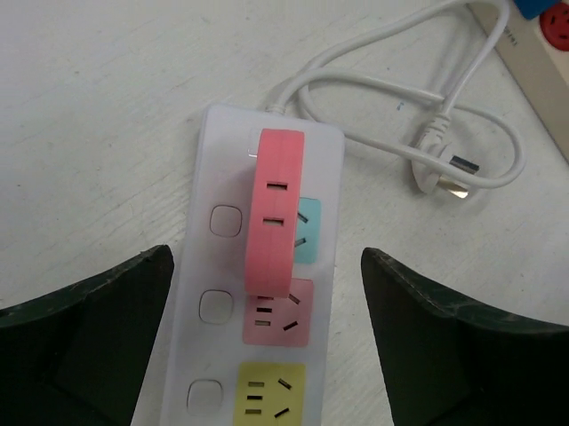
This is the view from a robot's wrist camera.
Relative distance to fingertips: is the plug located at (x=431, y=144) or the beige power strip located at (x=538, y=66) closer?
My pick is the plug.

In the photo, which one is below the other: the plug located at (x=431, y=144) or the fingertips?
The fingertips appear below the plug located at (x=431, y=144) in the photo.

